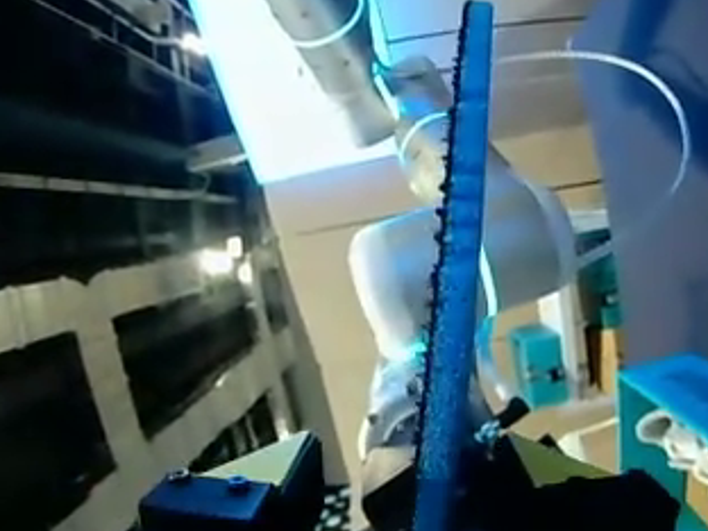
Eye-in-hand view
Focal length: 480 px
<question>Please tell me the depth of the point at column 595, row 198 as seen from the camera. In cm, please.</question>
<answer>Roughly 209.9 cm</answer>
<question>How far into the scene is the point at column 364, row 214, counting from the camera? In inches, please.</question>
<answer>Roughly 90.6 in</answer>
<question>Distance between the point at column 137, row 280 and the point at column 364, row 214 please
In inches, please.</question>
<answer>Roughly 146.0 in</answer>
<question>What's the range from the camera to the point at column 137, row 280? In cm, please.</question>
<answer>Roughly 501.6 cm</answer>
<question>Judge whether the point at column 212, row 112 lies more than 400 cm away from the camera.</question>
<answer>Yes</answer>
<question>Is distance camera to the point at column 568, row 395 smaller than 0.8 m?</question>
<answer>No</answer>
